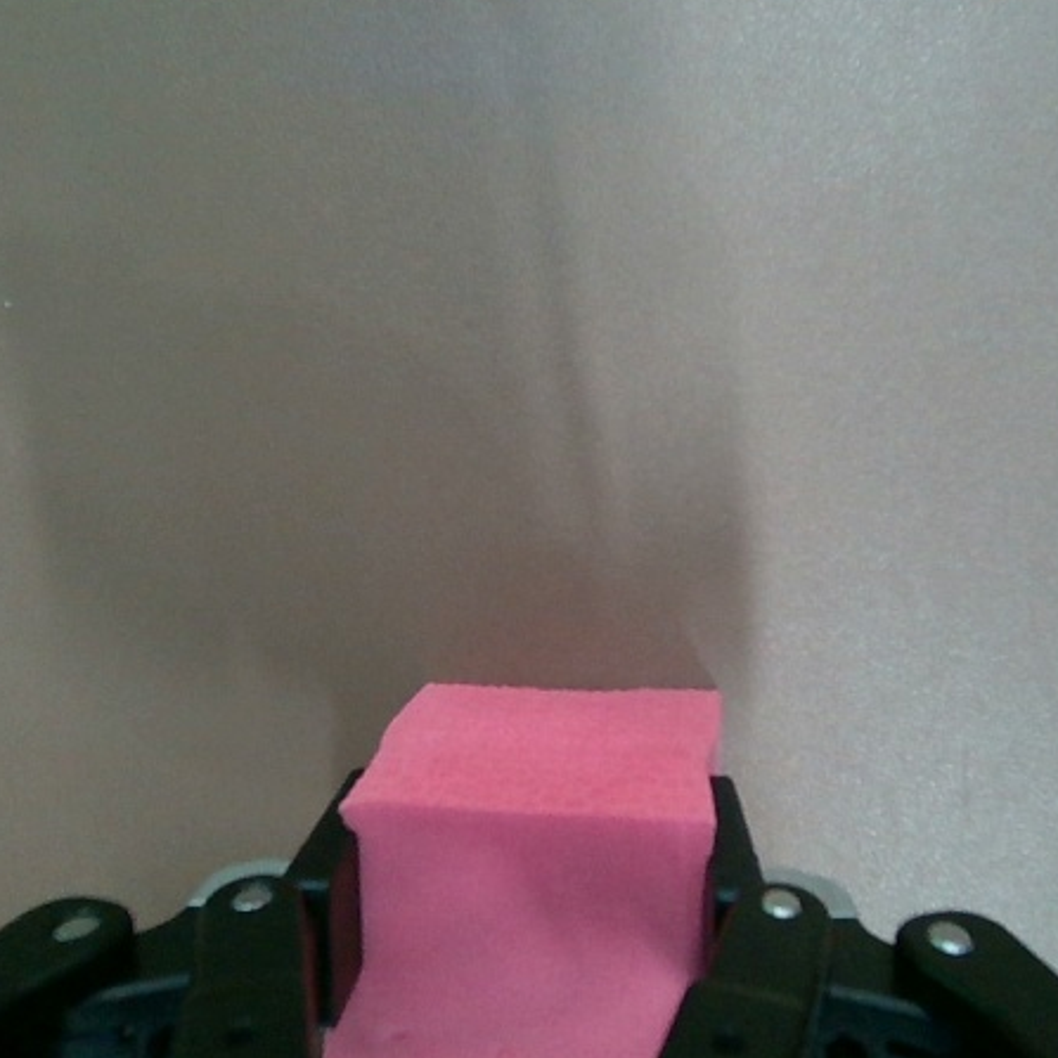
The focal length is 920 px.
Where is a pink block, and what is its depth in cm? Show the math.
Position in the image: (531, 824)
Opposite edges: (360, 867), (703, 888)
Size in pixels = √((703 − 360)² + (888 − 867)²) = 344 px
Physical size ≈ 4.9 cm
Distance from the camera = focal length × physical size / size in pixels = 920 × 4.9 / 344 = 13.1 cm
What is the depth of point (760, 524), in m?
0.18
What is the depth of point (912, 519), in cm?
17.6
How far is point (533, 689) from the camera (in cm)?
18.1
